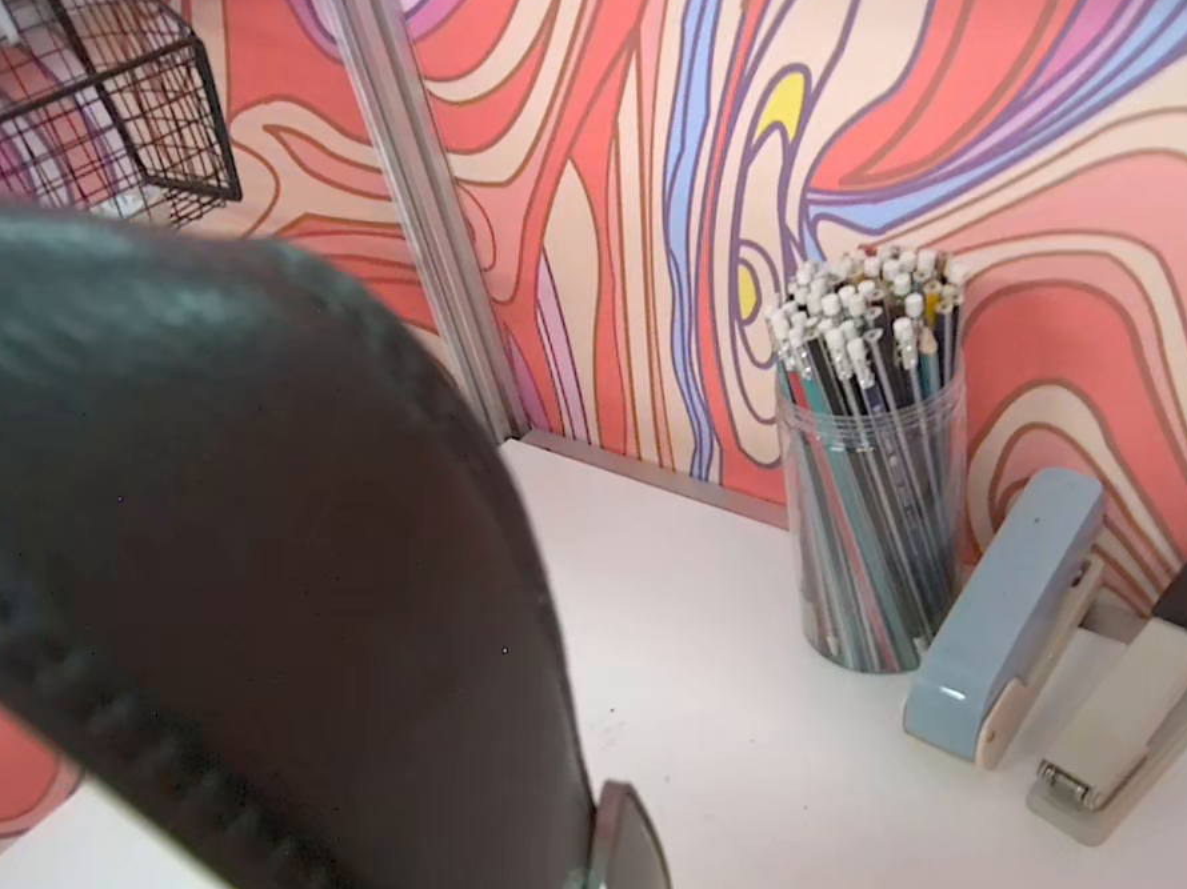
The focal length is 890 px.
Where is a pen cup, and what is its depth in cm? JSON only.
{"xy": [874, 473], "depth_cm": 40.9}
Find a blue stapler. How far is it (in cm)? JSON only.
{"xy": [1034, 584], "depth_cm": 42.5}
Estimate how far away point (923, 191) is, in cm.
44.4
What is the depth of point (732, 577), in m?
0.566
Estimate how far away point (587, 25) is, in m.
0.524
